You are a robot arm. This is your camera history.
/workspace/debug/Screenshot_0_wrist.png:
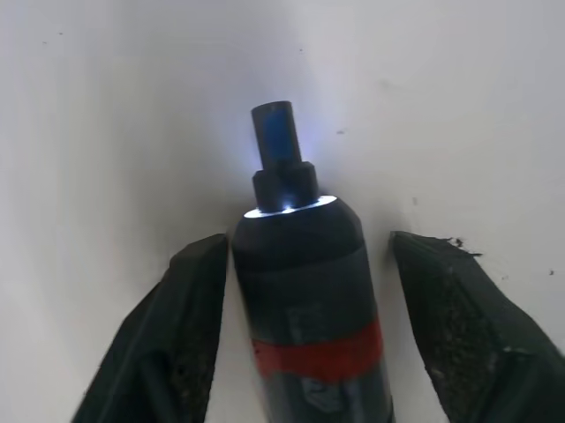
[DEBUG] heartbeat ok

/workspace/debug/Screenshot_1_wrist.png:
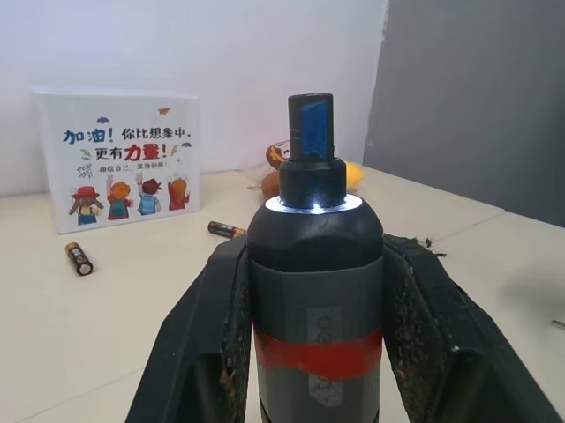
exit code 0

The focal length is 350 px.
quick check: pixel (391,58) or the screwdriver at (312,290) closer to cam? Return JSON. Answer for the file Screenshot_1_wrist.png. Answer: {"estimate": "screwdriver at (312,290)"}
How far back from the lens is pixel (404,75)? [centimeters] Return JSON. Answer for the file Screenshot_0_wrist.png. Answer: {"estimate_cm": 9.9}
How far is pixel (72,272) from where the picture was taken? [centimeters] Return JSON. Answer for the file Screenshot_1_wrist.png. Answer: {"estimate_cm": 32.1}
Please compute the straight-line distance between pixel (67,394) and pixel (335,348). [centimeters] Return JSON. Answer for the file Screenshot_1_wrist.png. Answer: {"estimate_cm": 20.2}
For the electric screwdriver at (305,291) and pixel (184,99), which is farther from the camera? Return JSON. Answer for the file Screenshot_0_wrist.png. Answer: {"estimate": "pixel (184,99)"}
